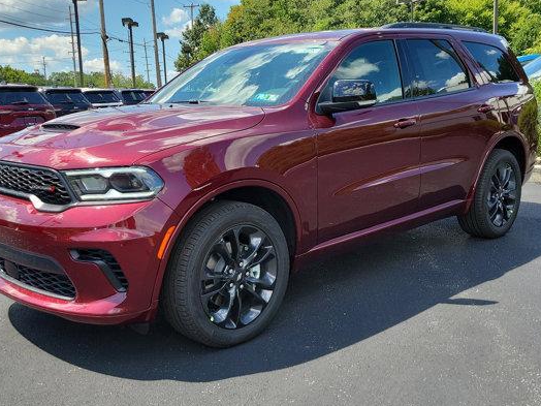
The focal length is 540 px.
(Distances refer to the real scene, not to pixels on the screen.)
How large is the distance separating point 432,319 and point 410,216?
36.9 inches

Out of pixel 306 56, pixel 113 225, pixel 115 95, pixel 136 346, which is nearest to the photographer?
pixel 113 225

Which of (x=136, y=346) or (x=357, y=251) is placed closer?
(x=136, y=346)

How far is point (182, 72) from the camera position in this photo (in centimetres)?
464

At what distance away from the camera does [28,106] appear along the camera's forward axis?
417 inches

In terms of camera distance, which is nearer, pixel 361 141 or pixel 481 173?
pixel 361 141

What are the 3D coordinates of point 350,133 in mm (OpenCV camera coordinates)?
(518, -449, 3499)

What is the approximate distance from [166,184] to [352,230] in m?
1.51

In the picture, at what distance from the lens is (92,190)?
2607 mm

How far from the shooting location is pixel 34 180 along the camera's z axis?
9.02 feet

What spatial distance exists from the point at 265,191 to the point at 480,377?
1.49m

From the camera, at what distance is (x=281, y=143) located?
312 cm

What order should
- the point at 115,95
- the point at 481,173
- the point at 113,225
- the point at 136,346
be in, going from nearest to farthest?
1. the point at 113,225
2. the point at 136,346
3. the point at 481,173
4. the point at 115,95

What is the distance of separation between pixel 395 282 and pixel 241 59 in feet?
6.71

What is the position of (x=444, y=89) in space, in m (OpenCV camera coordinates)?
(1.39, -0.91, 4.34)

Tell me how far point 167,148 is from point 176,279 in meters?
0.67

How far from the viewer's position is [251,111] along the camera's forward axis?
3.23 meters

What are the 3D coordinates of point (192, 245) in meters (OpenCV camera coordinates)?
(-0.40, 0.22, 2.76)

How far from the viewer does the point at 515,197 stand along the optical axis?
16.9 feet

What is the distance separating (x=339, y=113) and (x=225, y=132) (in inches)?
35.7

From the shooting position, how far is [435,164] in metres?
4.18

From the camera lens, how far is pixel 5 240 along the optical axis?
2800mm

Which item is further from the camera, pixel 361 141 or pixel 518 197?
pixel 518 197
